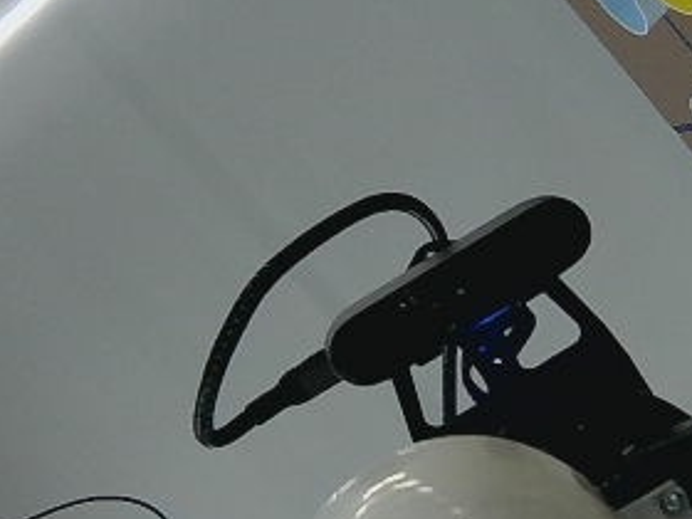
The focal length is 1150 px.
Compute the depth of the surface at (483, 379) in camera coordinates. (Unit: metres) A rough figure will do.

Approximately 0.4 meters.

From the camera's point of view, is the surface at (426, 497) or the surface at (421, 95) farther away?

The surface at (421, 95).

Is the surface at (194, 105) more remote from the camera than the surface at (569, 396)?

Yes.

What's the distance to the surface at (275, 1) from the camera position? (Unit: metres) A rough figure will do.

Approximately 2.4 meters.

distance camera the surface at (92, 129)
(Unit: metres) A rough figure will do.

Approximately 2.4 meters.

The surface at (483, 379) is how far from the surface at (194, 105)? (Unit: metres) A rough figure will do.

Approximately 2.2 meters.

